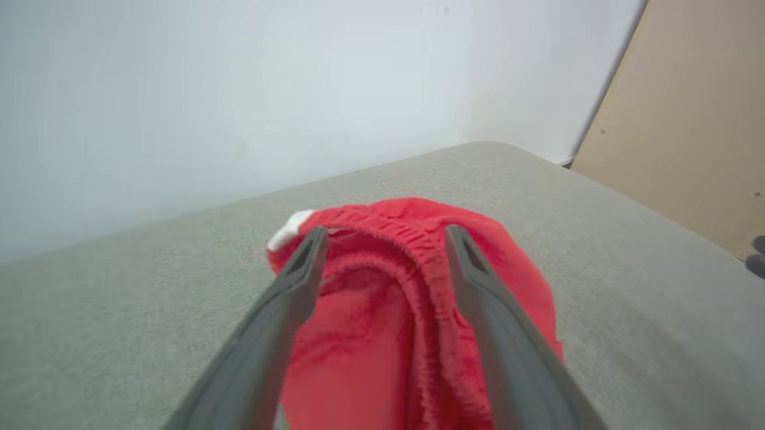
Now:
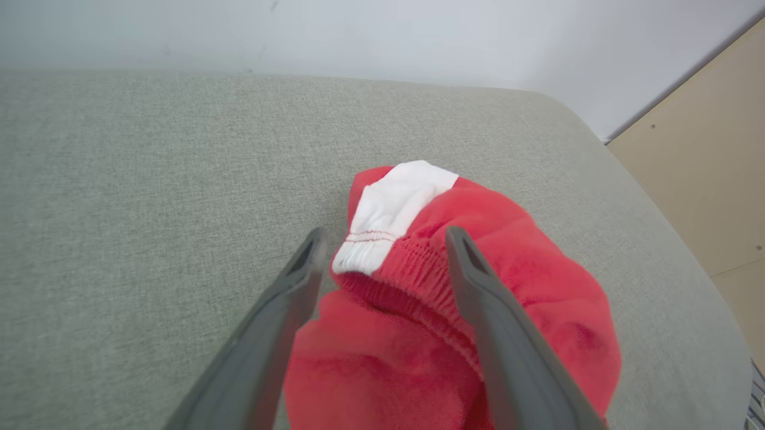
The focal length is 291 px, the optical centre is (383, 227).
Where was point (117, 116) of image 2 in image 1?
[131, 257]
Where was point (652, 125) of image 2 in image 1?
[597, 131]
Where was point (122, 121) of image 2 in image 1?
[135, 259]
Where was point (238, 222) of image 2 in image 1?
[230, 304]
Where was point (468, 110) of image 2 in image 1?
[410, 172]
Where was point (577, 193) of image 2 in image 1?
[525, 203]
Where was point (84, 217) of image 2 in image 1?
[112, 331]
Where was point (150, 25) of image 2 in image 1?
[150, 193]
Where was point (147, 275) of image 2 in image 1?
[163, 359]
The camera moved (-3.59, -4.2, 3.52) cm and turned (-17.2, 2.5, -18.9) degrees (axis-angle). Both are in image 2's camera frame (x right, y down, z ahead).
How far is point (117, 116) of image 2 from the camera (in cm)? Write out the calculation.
In image 1: (131, 257)
Lens distortion: too large to triangulate
Depth ≈ 17.7 cm
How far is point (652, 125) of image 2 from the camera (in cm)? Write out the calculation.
In image 1: (597, 131)
Lens distortion: too large to triangulate
Depth ≈ 93.6 cm
